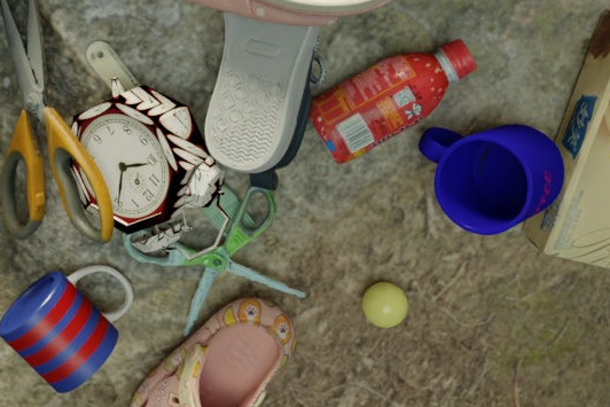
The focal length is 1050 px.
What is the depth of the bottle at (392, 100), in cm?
86.3
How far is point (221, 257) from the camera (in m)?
0.913
